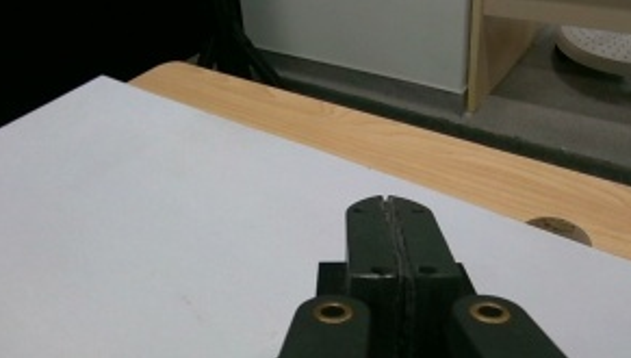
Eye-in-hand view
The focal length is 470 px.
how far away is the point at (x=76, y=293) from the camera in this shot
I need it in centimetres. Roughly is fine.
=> approximately 33 cm
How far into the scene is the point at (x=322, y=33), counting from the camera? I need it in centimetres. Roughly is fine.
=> approximately 171 cm
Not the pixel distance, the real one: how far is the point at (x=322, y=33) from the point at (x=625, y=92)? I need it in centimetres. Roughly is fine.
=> approximately 104 cm
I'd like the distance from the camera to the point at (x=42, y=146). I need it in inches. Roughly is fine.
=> approximately 20 in
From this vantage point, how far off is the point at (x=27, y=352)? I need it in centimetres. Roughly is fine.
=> approximately 29 cm
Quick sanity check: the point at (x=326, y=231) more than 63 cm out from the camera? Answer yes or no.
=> no
